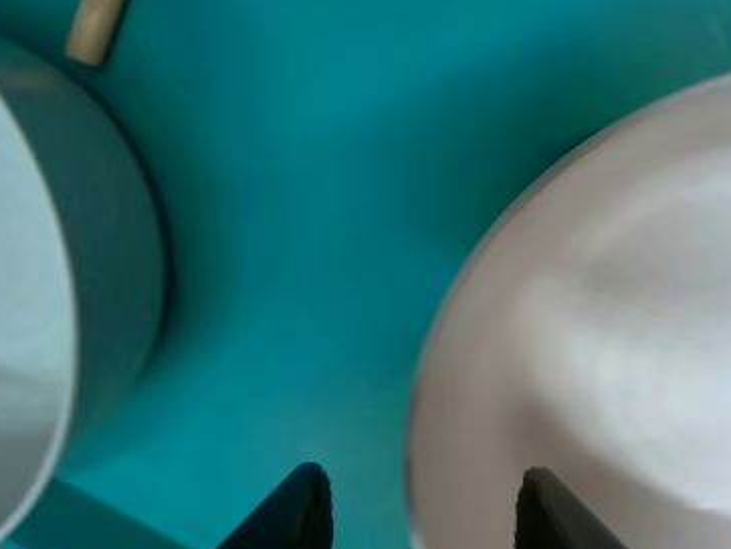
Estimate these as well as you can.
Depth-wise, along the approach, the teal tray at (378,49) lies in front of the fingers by 72 mm.
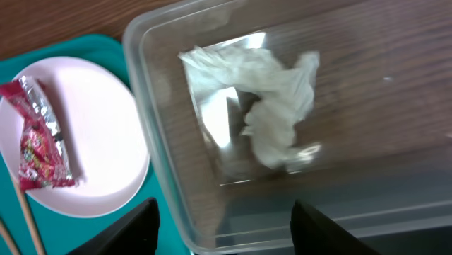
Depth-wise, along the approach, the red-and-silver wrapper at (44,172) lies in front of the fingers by 153 mm.
